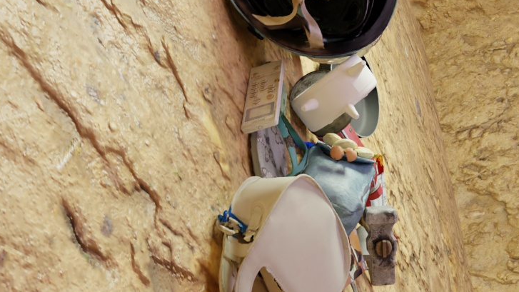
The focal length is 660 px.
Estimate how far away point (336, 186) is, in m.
0.945
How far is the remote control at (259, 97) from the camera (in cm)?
90.2
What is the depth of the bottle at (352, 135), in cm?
119.1
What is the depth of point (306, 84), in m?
1.075
